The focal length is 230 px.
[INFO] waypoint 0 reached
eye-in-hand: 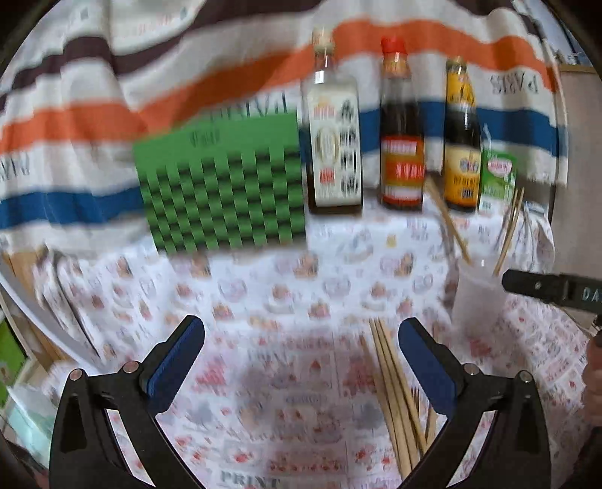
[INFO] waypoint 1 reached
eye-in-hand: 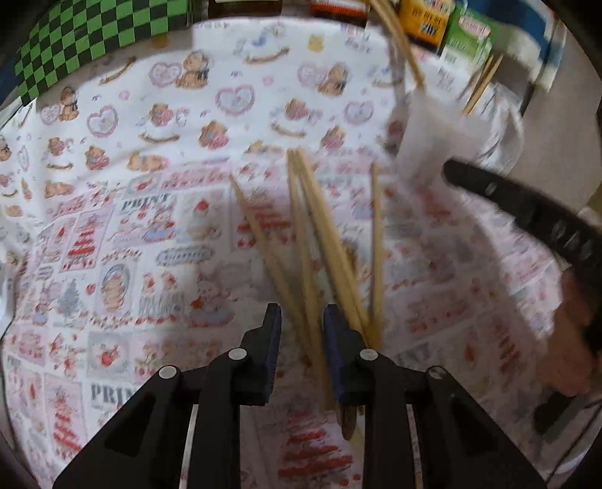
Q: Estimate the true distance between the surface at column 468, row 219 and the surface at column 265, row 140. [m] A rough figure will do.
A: 0.24
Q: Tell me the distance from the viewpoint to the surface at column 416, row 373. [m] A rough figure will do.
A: 0.06
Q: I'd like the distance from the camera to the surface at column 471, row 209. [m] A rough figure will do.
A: 0.23
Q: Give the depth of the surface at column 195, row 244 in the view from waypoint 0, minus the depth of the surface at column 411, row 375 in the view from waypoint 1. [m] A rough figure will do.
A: 0.17
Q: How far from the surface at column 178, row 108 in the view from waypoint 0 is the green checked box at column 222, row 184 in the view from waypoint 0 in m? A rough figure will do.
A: 0.15
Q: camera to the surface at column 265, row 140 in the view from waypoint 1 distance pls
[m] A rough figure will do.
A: 0.22
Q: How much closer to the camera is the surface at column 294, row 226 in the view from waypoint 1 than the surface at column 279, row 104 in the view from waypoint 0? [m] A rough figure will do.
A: 0.13
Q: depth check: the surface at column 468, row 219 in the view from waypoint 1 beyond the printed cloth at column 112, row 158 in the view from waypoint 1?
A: Yes
